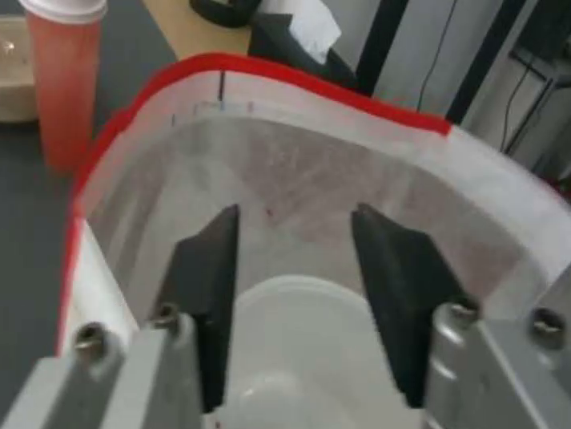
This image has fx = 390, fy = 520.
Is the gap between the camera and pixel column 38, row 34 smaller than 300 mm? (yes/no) No
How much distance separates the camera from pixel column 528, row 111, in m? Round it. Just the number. 1.60
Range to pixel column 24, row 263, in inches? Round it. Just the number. 16
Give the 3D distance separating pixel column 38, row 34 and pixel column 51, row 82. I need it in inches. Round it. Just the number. 2
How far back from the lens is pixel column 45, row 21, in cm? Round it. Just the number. 39
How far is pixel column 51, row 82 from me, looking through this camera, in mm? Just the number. 432
